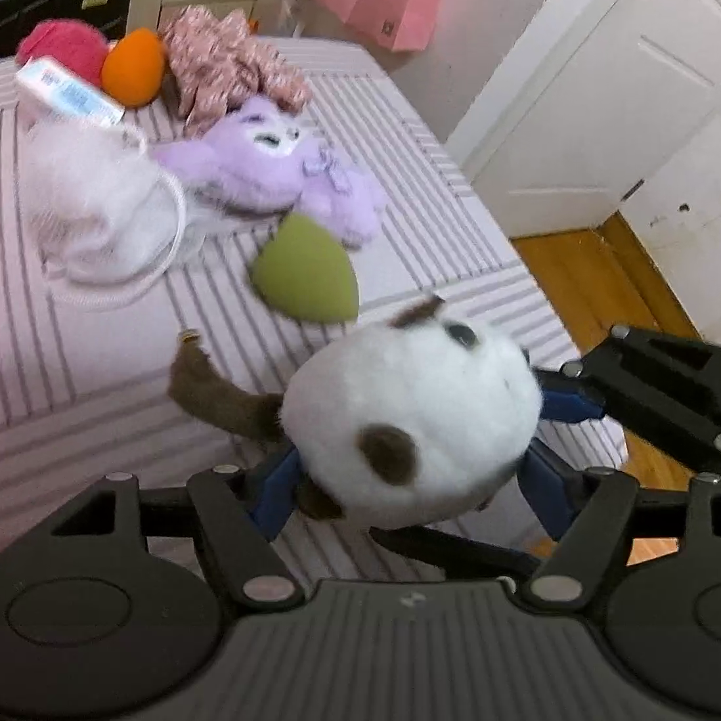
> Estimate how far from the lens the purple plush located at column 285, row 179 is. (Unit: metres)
0.209 metres.
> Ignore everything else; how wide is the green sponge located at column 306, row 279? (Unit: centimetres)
5.1 centimetres.
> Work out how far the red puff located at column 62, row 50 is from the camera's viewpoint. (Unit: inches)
7.0 inches.
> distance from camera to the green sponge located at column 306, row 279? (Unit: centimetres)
19.9 centimetres.
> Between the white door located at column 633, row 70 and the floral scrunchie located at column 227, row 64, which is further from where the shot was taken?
The white door.
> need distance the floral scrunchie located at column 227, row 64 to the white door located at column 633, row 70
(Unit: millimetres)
903 millimetres.
